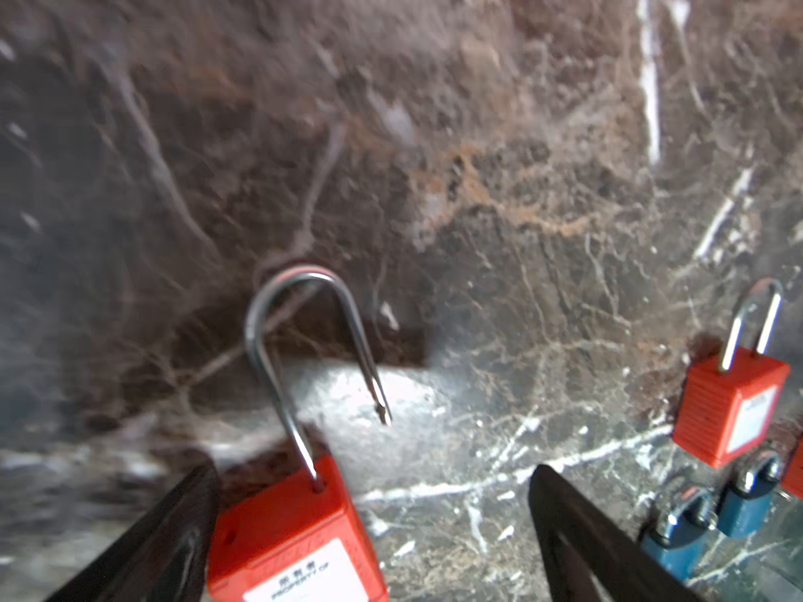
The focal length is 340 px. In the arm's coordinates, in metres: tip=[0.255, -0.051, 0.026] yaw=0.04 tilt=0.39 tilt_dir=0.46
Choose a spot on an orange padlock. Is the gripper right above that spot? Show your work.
Orange padlock: pixel (291, 550)
Spot straight below the gripper: (347, 442)
Offset right in the image ≈ -0.021 m
Offset up in the image ≈ -0.010 m
Image right, in the arm's axes = (cos(yaw), sin(yaw)) = (cos(0.04), sin(0.04)) = (0.999, 0.040)
Image up, in the arm's axes = (-sin(yaw), cos(yaw)) = (-0.040, 0.999)
Move = offset right * image right + offset up * image up = -0.021 * (0.999, 0.040) + (-0.010) * (-0.040, 0.999) = (-0.021, -0.011) m
Goal = tip + move = (0.255, -0.051) + (-0.021, -0.011) = (0.234, -0.062) m
Length of the move = sqrt((-0.021)^2 + (-0.011)^2) = 0.024 m
Lined up (within 0.02 m)? 0.024 >= 0.02, so no
